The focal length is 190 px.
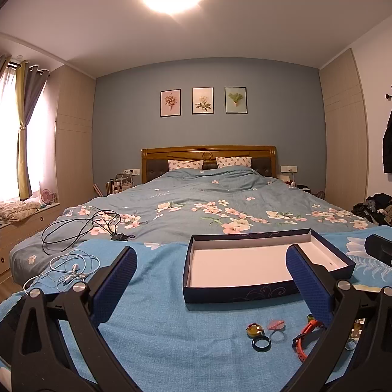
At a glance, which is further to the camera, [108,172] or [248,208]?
[108,172]

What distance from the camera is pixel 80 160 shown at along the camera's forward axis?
231.8cm

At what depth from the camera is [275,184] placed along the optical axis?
70.09 inches

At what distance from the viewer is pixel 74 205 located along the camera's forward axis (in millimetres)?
2231

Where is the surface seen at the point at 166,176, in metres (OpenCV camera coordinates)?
(-0.334, -0.225, 2.108)

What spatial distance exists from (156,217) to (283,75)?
8.597ft

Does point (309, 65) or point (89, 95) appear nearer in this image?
point (309, 65)

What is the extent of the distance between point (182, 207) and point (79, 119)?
2.42 meters

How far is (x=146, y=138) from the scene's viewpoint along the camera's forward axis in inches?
96.83

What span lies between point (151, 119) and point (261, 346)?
104.96 inches

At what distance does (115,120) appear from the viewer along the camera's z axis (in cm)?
246.1

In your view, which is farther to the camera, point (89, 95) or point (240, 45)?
point (89, 95)

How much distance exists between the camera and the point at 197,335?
0.18 metres

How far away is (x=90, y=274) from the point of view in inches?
11.35

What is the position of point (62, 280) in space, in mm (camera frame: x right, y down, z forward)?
(-254, 155, 254)

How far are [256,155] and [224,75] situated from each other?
1.23 meters

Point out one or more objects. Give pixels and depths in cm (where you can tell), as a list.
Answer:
- black ring (260,343)
- pink hair clip (275,325): 17.6 cm
- gold ring (253,330)
- orange wristband (307,334): 14.3 cm
- wooden headboard (209,157): 232.4 cm

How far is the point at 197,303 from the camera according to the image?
238 mm
